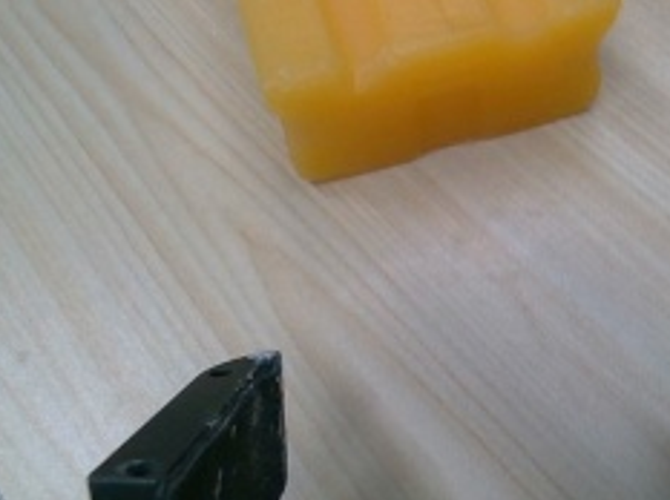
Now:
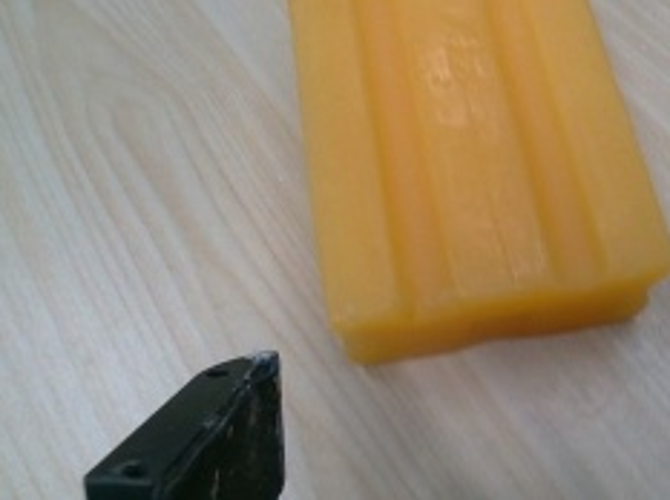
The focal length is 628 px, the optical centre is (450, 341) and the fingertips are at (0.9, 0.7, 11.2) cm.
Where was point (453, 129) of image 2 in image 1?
out of view
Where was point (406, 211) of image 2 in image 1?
out of view
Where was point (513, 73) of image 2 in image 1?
out of view
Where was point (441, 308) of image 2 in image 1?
[380, 71]
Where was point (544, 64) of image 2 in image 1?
out of view
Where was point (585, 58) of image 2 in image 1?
out of view
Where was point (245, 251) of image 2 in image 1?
[185, 102]
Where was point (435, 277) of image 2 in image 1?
[369, 28]
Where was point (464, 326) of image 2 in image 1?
[409, 105]
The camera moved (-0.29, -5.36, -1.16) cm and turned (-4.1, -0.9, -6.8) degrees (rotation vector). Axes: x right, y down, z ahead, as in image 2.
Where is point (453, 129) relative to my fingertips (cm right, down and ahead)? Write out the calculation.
Same point in image 1: out of view, so can't triangulate
Estimated depth ≈ 13.5 cm
Right of the camera = (x - centre x) * depth / focal length = (453 - 450) * 13.5 / 628 = 0.1 cm
Down from the camera = (y - centre y) * depth / focal length = (129 - 341) * 13.5 / 628 = -4.6 cm
Offset = (right, down, depth) - fingertips = (0.1, -4.6, 13.5) - (0.9, 0.7, 11.2) = (-0.8, -5.3, 2.3) cm
Between the fingers? no
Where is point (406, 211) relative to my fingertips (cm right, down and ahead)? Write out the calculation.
Same point in image 1: out of view, so can't triangulate
Estimated depth ≈ 12.9 cm
Right of the camera = (x - centre x) * depth / focal length = (406 - 450) * 12.9 / 628 = -0.9 cm
Down from the camera = (y - centre y) * depth / focal length = (211 - 341) * 12.9 / 628 = -2.7 cm
Offset = (right, down, depth) - fingertips = (-0.9, -2.7, 12.9) - (0.9, 0.7, 11.2) = (-1.8, -3.4, 1.7) cm
Between the fingers? no
